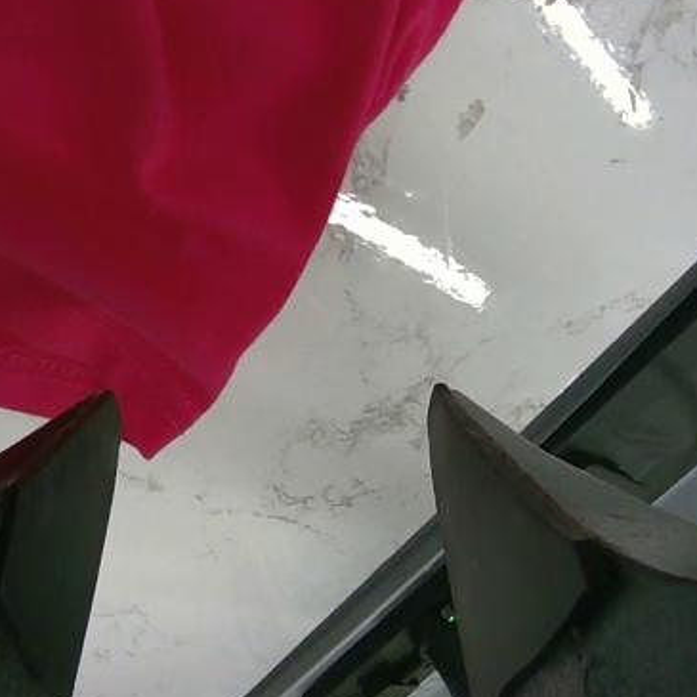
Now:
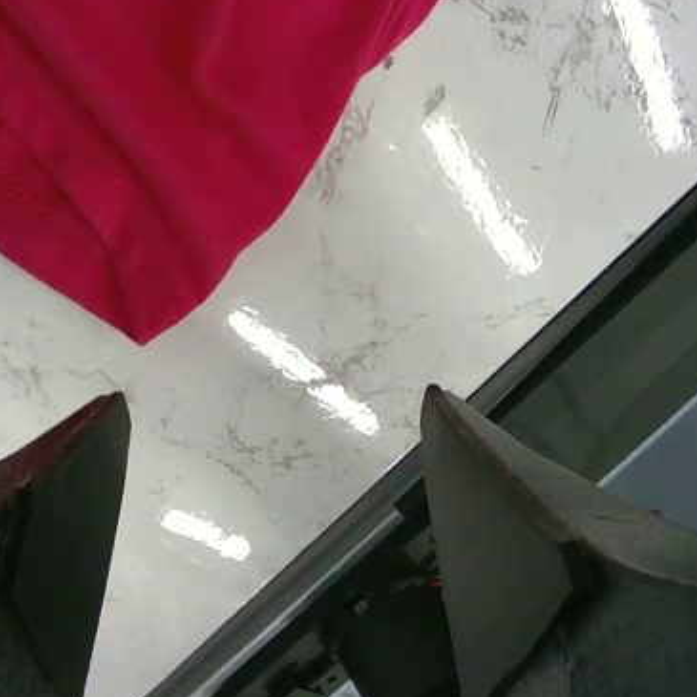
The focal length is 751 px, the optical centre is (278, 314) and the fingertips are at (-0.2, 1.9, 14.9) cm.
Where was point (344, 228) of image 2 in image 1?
[374, 279]
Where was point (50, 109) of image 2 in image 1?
out of view
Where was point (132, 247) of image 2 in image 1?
[116, 363]
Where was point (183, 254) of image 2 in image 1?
[171, 367]
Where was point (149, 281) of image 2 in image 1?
[143, 396]
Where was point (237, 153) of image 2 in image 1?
[217, 252]
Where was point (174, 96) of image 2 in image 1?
[123, 207]
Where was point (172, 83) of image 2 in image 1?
[116, 193]
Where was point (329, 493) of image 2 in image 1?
[399, 517]
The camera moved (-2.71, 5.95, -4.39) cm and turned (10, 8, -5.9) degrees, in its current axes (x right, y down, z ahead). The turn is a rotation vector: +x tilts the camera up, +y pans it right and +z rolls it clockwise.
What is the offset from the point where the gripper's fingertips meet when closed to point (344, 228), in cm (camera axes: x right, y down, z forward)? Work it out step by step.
Same point in image 1: (374, 279)
Lens distortion: small
With the camera's turn undone = (374, 279) rotated by (-10, -8, 5.9) degrees = (265, 415)
Disparity in y = 415 - 228 = 187 px
Pixels from centre = 415 - 314 = 101 px
Depth = (focal length * move down - pixels from centre * move ahead) / disparity = (751 * 5.95 - 101 * (-4.39)) / 187 = (4468.45 - (-443.39)) / 187 = 4911.84 / 187 = 26.3 cm
Right of the camera = (x - centre x) * depth / focal length = (344 - 278) * 26.3 / 751 = 2.3 cm
Down from the camera = (y - centre y) * depth / focal length = (228 - 314) * 26.3 / 751 = -3.0 cm
From the fingertips = (right, down, depth) - fingertips = (2.3, -3.0, 26.3) - (-0.2, 1.9, 14.9) = (2.5, -4.9, 11.4) cm
Between the fingers? no
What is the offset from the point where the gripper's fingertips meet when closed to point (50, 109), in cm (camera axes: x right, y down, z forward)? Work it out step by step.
Same point in image 1: out of view, so can't triangulate
Depth ~ 19.3 cm
Right of the camera = (x - centre x) * depth / focal length = (50 - 278) * 19.3 / 751 = -5.9 cm
Down from the camera = (y - centre y) * depth / focal length = (109 - 314) * 19.3 / 751 = -5.3 cm
From the fingertips = (right, down, depth) - fingertips = (-5.9, -5.3, 19.3) - (-0.2, 1.9, 14.9) = (-5.7, -7.2, 4.4) cm
Between the fingers? no
